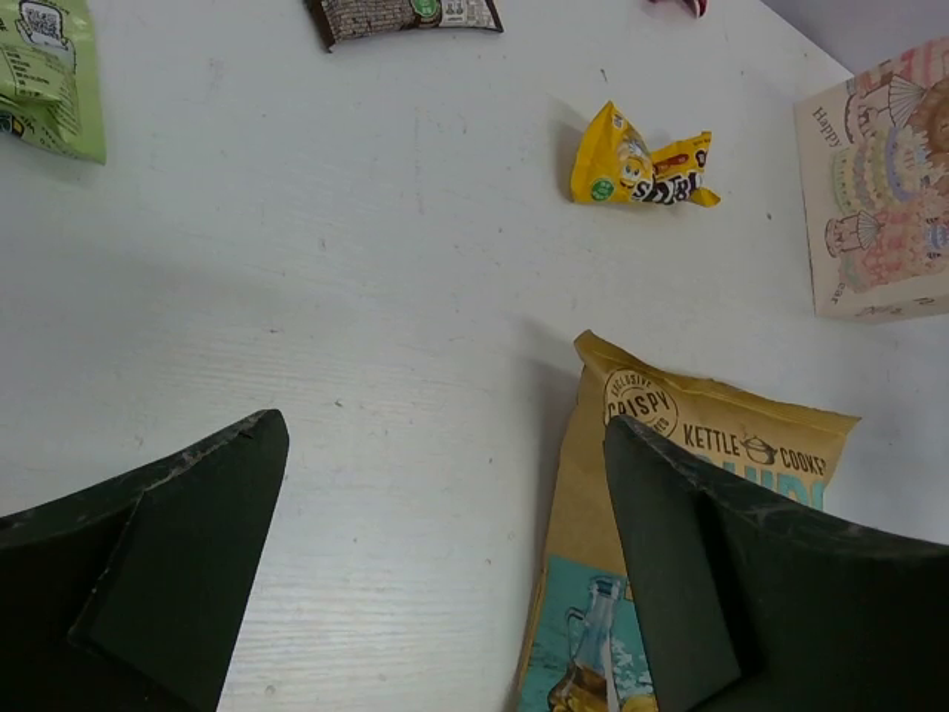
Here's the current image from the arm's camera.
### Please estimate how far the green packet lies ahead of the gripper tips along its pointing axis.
Around 140 millimetres forward.

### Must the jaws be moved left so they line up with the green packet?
Yes

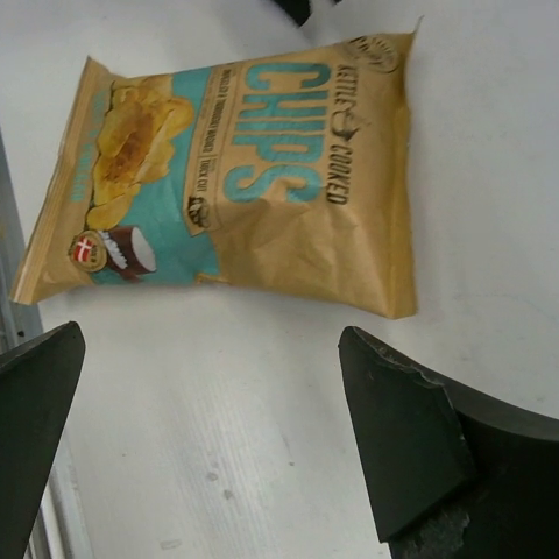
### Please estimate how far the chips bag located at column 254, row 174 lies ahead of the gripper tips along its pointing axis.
Around 130 millimetres forward.

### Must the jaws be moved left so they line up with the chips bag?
No

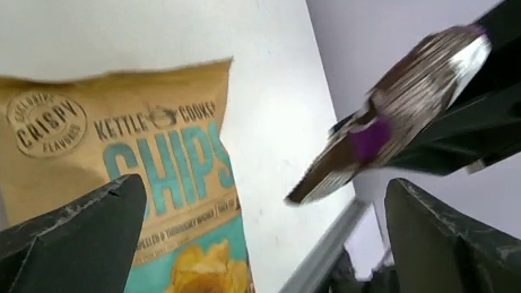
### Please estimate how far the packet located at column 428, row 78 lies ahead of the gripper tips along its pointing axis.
Around 35 millimetres forward.

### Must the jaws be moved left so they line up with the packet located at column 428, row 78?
No

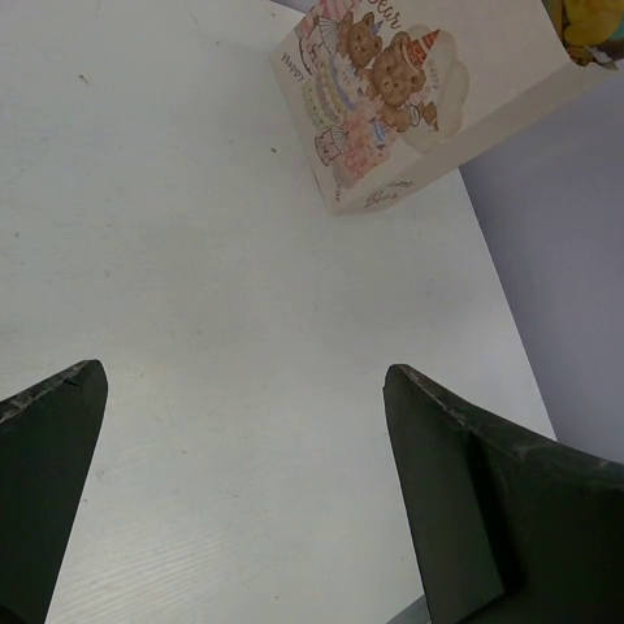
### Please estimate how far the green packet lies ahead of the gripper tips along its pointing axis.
Around 326 millimetres forward.

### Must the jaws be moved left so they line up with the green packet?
No

